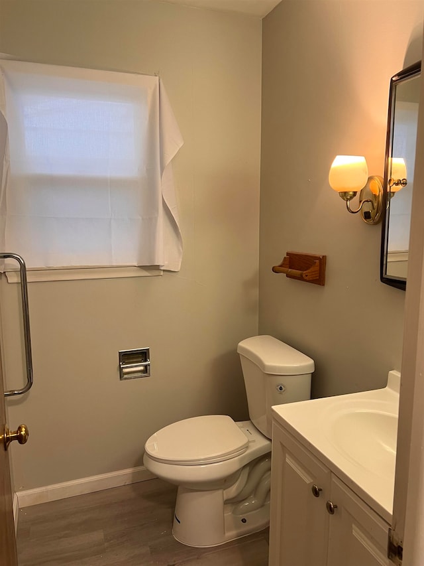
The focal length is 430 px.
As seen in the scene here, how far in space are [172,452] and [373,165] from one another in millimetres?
1415

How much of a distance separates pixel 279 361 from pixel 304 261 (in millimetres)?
475

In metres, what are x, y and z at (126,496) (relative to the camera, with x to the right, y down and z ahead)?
(-0.45, 1.13, 2.26)

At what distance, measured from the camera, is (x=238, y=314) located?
8.12 ft

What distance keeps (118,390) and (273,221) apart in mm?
1235

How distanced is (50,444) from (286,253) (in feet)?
5.11

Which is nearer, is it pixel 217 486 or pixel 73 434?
pixel 217 486

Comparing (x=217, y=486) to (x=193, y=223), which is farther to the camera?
(x=193, y=223)

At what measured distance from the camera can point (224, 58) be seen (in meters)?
2.26

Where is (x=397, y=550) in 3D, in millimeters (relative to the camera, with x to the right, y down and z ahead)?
(285, 410, 653)

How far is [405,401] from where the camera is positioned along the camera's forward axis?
593 millimetres

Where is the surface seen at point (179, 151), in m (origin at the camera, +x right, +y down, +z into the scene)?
(-0.17, -0.69, 2.22)

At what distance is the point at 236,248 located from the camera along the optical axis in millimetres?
2420

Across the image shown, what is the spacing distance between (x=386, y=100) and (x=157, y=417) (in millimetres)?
1889

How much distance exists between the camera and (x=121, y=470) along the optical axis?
2346 millimetres

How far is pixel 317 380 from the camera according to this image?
1.98m

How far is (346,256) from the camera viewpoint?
1.73 meters

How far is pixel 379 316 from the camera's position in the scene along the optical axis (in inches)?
61.6

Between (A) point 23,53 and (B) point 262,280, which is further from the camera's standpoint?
(B) point 262,280

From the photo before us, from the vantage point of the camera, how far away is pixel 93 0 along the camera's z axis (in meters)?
1.99

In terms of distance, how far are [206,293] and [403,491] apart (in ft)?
6.00
